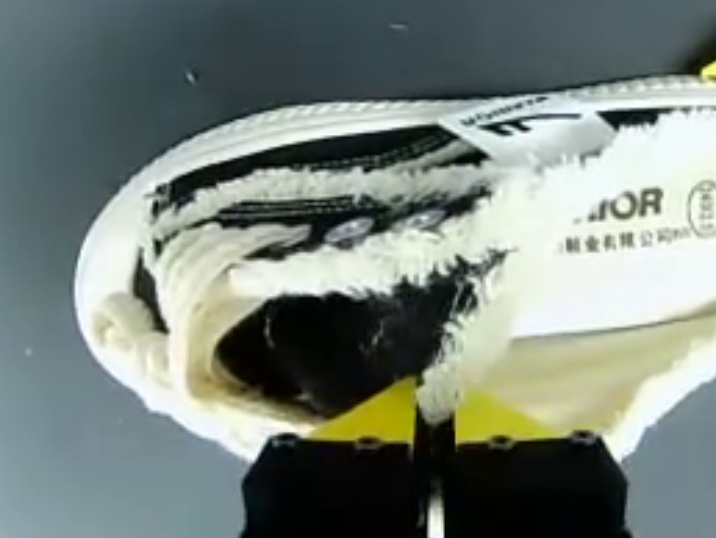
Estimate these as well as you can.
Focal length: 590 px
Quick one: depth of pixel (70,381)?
I'd estimate 29.1 cm.
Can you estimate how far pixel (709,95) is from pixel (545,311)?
They're about 7.9 cm apart.
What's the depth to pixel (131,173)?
I'd say 23.0 cm.
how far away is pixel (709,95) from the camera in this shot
13.4 cm, roughly.
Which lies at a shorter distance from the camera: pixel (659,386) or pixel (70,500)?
The closer one is pixel (659,386).
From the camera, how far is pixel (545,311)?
That's 16.7 cm.
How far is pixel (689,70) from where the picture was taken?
Estimated at 15.6 cm.
